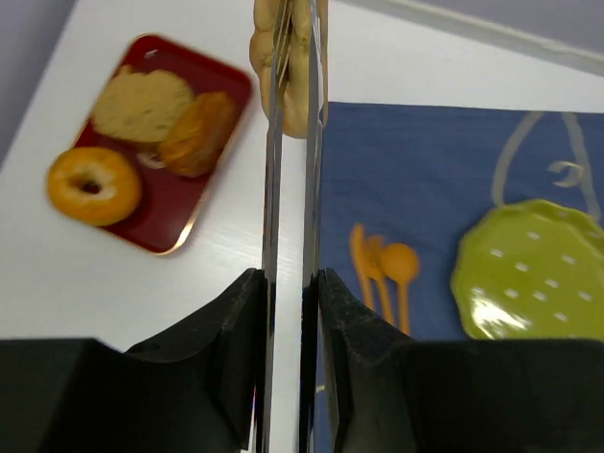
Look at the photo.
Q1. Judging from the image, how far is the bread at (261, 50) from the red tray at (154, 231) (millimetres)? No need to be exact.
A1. I get 321 millimetres.

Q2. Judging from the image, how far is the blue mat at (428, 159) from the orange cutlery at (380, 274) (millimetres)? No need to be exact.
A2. I get 148 millimetres.

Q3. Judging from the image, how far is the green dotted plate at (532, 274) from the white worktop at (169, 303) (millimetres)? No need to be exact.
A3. I get 407 millimetres.

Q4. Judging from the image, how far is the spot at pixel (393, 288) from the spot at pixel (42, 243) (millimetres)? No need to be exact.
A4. I get 401 millimetres.

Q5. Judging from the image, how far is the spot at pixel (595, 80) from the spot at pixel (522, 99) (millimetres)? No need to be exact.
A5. I get 99 millimetres.

